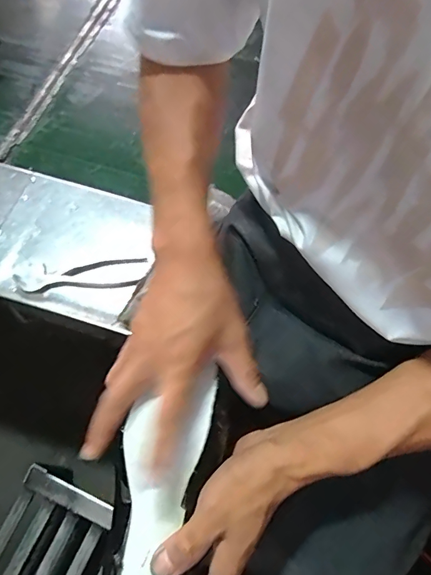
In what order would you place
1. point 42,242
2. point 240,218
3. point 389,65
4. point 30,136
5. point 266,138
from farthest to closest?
point 30,136 > point 42,242 > point 240,218 > point 266,138 > point 389,65

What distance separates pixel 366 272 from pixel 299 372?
122 mm

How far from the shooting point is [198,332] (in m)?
0.34

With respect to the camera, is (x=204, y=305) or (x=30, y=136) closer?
(x=204, y=305)

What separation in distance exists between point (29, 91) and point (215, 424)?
2.654 feet

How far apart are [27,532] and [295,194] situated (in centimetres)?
92.4

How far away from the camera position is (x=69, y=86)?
2.874 ft

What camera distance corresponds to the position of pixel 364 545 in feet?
1.34

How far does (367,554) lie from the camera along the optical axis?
16.09 inches

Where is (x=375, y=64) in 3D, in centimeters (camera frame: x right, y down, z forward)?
(9.3, -12.9, 25.0)

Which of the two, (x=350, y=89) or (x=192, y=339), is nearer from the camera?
(x=350, y=89)

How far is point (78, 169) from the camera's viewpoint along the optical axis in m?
0.77

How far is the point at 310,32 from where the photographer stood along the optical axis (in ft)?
0.87

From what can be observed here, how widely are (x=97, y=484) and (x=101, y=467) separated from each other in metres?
0.05

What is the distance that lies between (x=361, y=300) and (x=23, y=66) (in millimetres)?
876

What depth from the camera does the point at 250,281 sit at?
18.57 inches

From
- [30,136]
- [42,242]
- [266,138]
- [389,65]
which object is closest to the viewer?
[389,65]

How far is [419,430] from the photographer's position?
35.0 cm

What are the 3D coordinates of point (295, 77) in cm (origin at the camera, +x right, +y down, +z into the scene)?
(5.3, -14.1, 28.9)

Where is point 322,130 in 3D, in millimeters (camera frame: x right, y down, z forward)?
(77, -114, 311)

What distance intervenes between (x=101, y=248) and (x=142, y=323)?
0.35 metres

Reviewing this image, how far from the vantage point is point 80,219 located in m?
0.70
